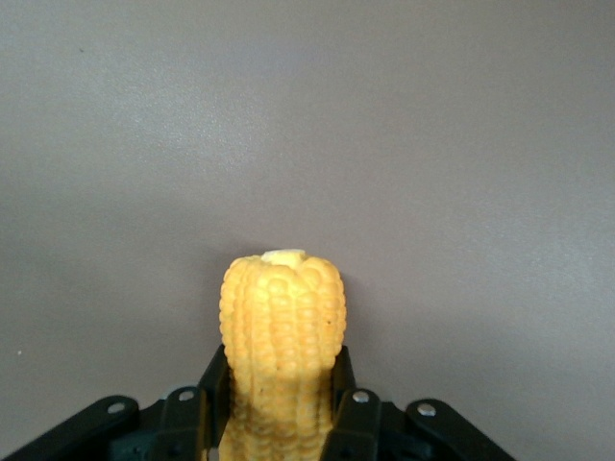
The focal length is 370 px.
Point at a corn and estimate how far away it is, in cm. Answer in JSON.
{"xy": [282, 302], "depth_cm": 13.3}
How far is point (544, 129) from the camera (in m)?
0.169
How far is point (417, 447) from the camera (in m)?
0.102
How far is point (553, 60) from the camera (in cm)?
16.9
